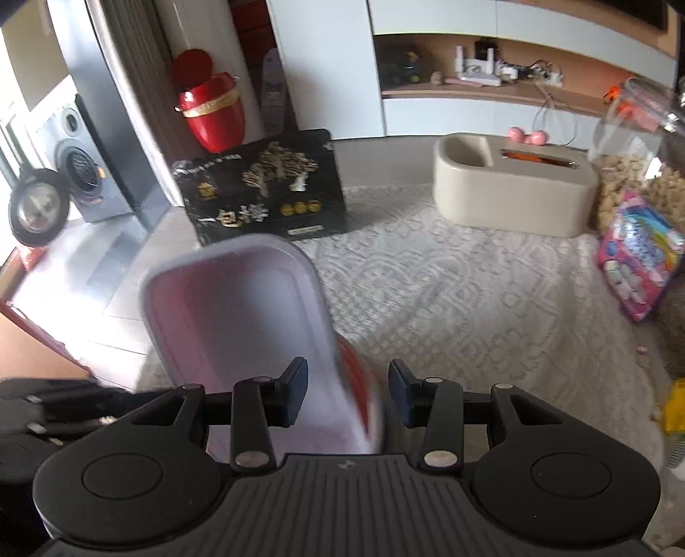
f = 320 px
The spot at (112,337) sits 97.2 centimetres from the camera.
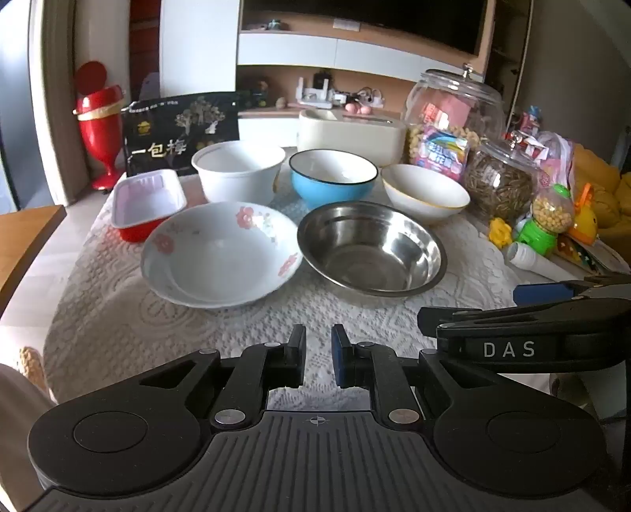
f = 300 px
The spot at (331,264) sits 37.0 centimetres from the camera.
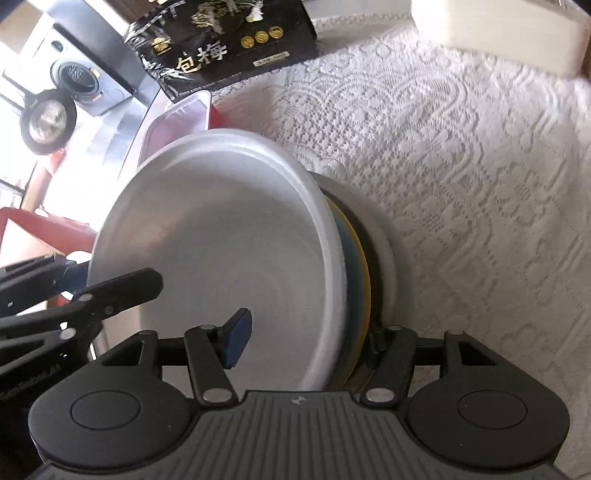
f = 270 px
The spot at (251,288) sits 14.3 centimetres from the camera.
